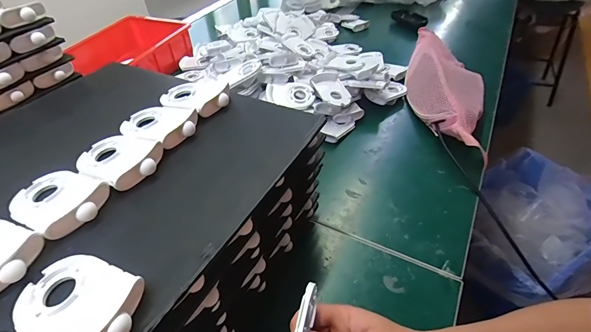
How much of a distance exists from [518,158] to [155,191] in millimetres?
1325

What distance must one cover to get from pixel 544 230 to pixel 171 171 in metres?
1.139

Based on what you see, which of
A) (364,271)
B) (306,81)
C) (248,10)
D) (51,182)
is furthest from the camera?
(248,10)

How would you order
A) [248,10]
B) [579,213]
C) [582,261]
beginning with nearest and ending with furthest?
[582,261] < [579,213] < [248,10]

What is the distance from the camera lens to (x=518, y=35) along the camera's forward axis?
153.7 cm

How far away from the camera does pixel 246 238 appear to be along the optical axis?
278 mm

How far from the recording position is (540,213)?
1.011 meters

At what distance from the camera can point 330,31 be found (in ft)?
2.861

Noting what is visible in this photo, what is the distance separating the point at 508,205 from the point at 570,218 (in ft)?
0.681

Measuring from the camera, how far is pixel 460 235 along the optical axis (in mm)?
544

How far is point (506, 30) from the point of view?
0.767 metres

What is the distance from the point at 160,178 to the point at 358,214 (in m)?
0.272

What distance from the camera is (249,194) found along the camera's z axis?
28.5 centimetres

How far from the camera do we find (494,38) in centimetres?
78.4

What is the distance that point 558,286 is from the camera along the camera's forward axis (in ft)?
2.819

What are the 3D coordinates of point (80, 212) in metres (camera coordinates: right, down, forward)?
(-0.171, 0.037, 0.256)

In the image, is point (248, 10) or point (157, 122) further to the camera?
point (248, 10)

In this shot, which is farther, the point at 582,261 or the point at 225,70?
the point at 582,261

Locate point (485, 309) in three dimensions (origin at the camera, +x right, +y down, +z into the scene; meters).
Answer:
(0.604, 0.456, 1.022)

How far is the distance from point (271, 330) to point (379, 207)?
0.724 feet

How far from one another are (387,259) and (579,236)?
2.986ft

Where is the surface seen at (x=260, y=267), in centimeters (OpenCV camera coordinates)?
(-3.7, 10.7, 33.6)

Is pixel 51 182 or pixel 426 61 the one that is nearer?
pixel 51 182
